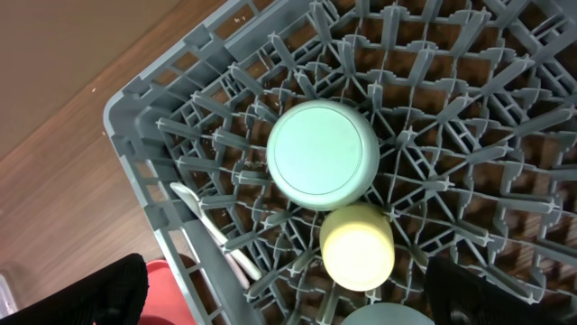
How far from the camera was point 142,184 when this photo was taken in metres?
0.326

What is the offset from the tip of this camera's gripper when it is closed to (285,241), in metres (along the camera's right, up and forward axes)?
(0.000, -0.062, 0.263)

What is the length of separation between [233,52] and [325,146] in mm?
188

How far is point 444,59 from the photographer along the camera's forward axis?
1.098 ft

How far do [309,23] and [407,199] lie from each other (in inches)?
10.07

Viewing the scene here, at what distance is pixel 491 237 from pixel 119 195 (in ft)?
1.620

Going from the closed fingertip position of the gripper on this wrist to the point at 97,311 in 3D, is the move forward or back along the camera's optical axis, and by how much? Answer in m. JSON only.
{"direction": "back", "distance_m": 0.023}

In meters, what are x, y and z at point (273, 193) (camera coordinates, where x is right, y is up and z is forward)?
(-0.015, -0.041, 0.376)

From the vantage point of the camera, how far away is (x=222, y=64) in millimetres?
383

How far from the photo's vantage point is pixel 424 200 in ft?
1.055

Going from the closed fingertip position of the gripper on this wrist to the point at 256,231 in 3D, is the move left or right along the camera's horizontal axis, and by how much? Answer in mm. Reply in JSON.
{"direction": "left", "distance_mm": 37}

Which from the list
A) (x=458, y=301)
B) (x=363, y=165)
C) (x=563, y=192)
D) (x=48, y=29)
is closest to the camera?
(x=458, y=301)

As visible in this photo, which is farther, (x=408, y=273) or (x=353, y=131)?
(x=408, y=273)

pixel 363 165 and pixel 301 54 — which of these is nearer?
pixel 363 165

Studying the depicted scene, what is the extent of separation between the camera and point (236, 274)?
14.48 inches

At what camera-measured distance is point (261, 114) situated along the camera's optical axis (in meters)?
0.322

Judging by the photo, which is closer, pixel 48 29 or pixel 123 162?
pixel 123 162

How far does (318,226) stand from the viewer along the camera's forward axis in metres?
0.343

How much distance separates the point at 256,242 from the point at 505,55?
0.350 m

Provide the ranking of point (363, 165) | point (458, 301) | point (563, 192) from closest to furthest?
1. point (458, 301)
2. point (363, 165)
3. point (563, 192)

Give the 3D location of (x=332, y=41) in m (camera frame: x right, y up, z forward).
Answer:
(0.057, 0.148, 0.358)

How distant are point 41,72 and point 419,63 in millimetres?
621

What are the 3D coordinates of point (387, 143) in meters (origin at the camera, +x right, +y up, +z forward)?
(0.117, 0.022, 0.337)

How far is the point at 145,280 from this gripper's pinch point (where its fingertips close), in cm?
4.7

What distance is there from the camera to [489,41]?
32.4cm

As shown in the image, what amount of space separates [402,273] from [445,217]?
78mm

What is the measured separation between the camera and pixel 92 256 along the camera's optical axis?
17.96 inches
